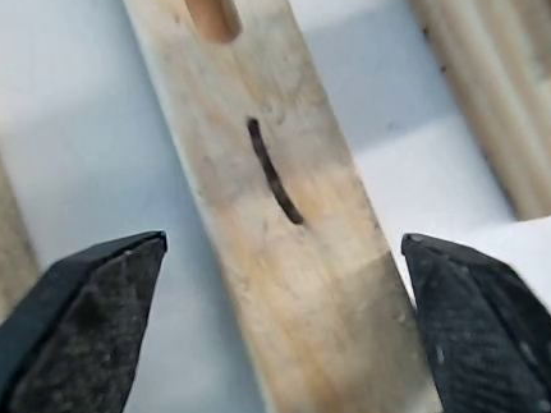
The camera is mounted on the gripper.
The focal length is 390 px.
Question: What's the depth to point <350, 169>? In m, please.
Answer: 0.100 m

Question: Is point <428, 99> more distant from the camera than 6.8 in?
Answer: no

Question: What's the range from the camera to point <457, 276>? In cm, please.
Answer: 7.2 cm

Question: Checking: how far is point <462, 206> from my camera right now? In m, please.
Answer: 0.121 m

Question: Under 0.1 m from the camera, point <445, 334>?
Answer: yes

